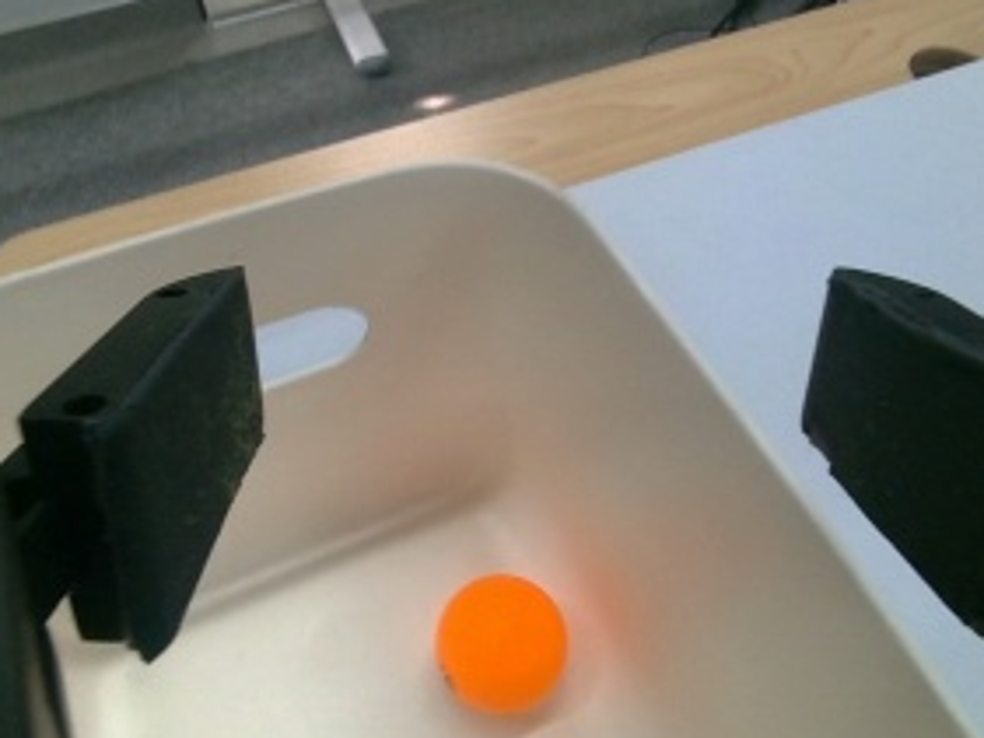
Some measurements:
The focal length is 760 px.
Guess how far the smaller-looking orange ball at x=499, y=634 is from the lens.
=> Roughly 0.231 meters.
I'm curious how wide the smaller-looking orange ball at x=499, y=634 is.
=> Roughly 0.039 meters.
